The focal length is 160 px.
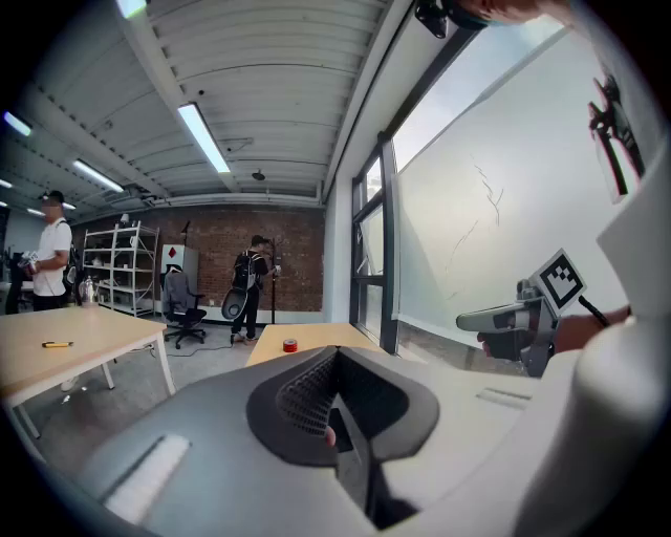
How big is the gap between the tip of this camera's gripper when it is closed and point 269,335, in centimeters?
95.5

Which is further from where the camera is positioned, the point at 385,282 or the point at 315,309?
the point at 315,309

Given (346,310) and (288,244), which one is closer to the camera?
(346,310)

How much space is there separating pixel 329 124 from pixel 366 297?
7.624ft

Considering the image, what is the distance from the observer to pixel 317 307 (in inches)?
129.42

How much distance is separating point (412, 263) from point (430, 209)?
0.419 m

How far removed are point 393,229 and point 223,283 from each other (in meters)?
3.268

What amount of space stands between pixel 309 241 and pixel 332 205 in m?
1.047

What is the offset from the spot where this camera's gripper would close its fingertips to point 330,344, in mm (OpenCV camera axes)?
(-25, 359, 686)

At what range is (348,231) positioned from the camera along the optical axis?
222.6 centimetres

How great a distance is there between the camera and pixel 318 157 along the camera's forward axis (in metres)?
2.203

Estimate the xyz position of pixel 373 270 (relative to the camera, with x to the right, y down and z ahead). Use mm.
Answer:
(491, 30, 1914)

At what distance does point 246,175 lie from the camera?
8.400 feet

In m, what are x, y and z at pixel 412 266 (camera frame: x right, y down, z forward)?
(0.599, -0.005, 1.133)

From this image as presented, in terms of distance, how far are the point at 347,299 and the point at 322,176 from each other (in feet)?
7.431

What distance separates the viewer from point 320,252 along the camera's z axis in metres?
3.325

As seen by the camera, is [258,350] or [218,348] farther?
[218,348]

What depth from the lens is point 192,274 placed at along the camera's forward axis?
2.501 m

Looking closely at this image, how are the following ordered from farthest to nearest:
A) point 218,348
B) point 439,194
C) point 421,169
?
point 218,348
point 421,169
point 439,194

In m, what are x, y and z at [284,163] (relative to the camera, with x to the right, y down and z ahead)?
(-0.826, -1.758, 2.309)

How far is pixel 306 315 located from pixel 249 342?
1316 millimetres

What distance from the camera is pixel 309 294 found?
3258 mm

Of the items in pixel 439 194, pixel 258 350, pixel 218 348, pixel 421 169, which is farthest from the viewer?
pixel 218 348

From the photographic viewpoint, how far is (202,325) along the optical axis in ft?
8.296

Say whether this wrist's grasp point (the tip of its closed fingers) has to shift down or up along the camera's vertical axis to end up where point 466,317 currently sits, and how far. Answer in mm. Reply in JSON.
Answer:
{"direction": "down", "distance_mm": 28}

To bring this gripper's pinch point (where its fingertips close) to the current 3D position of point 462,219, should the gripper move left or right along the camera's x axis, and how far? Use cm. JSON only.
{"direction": "right", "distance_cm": 69.1}

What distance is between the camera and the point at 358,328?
2012mm
